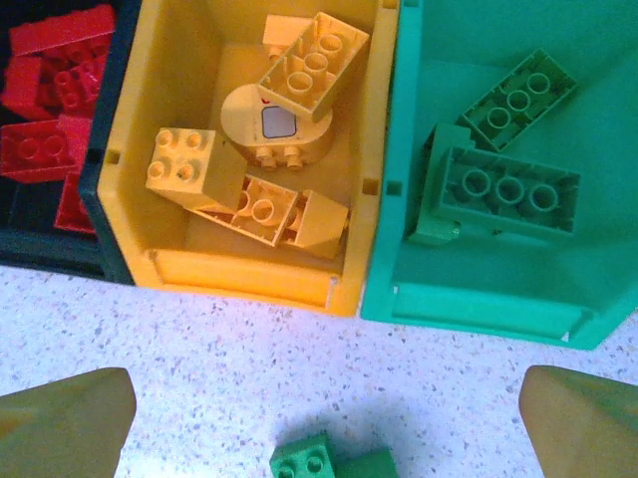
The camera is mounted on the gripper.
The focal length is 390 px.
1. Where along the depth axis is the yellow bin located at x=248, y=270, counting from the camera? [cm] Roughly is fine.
approx. 20 centimetres
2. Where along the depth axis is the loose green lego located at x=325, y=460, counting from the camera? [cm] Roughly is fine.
approx. 20 centimetres
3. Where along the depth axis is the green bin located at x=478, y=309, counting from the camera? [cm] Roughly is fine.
approx. 19 centimetres
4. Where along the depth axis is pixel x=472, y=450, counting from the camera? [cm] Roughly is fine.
approx. 22 centimetres
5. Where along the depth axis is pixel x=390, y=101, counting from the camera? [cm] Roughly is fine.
approx. 17 centimetres
